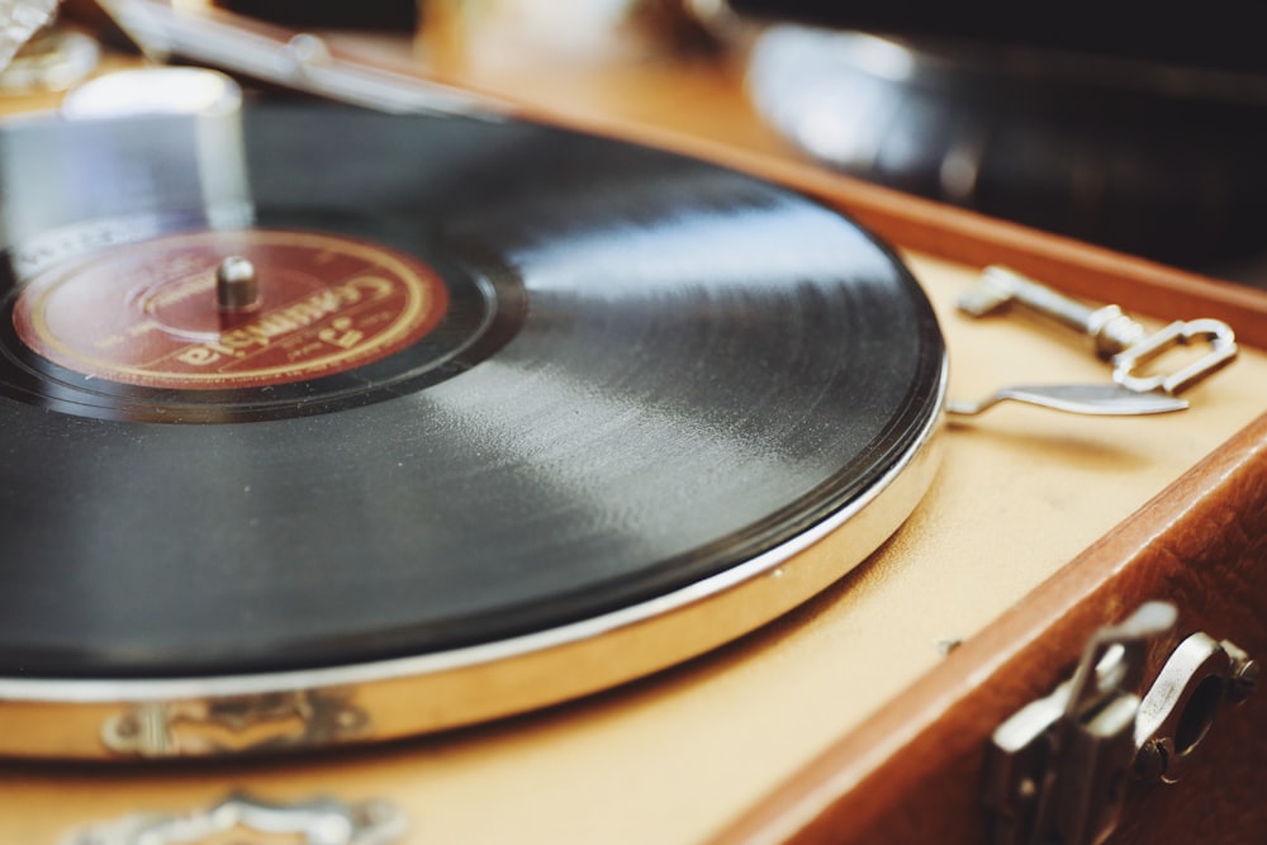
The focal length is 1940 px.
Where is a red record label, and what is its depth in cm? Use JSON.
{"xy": [214, 343], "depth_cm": 34.0}
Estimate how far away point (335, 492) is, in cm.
28.9
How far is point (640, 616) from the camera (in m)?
0.273
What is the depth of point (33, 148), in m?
0.412
